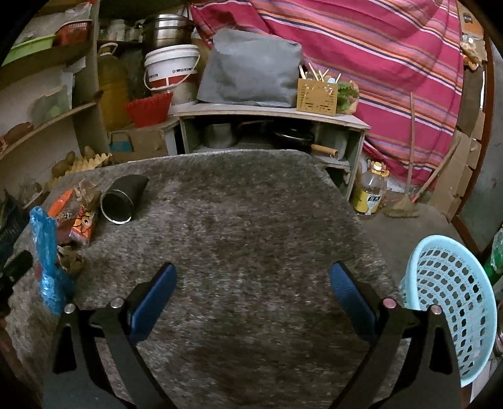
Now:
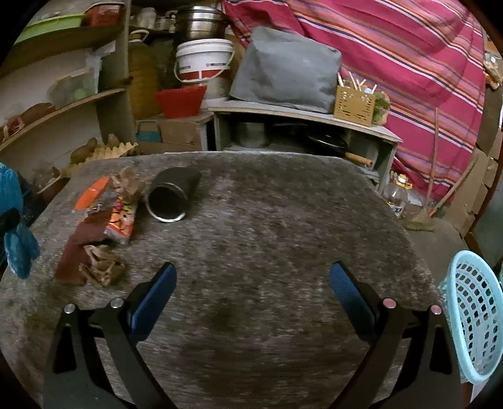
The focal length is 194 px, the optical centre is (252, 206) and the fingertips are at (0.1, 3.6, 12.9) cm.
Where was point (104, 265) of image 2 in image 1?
[67, 261]
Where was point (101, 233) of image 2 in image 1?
[67, 236]
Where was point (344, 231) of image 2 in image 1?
[277, 222]
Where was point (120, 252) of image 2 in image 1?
[83, 252]
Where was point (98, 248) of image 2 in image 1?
[63, 247]
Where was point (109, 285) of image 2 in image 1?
[71, 278]
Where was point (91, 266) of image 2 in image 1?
[57, 263]
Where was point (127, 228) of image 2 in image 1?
[87, 231]
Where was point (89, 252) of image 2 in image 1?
[56, 251]
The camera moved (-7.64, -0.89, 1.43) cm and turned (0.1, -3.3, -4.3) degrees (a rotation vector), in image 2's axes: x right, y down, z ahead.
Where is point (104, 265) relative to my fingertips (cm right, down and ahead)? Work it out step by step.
In image 1: (67, 261)
Lens distortion: too large to triangulate
Depth by eye ≈ 15.2 cm
Right of the camera ≈ -15.4 cm
Down from the camera ≈ 6.2 cm
From the fingertips = (right, down, depth) - fingertips = (-15.4, 6.2, 15.2) - (0.1, 3.6, 12.9) = (-15.5, 2.6, 2.3) cm
Between the fingers? no
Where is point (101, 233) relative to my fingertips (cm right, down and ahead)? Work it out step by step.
In image 1: (67, 236)
Lens distortion: too large to triangulate
Depth by eye ≈ 18.5 cm
Right of the camera ≈ -18.7 cm
Down from the camera ≈ 3.3 cm
From the fingertips = (right, down, depth) - fingertips = (-18.7, 3.3, 18.5) - (0.1, 3.6, 12.9) = (-18.8, -0.3, 5.6) cm
Between the fingers? no
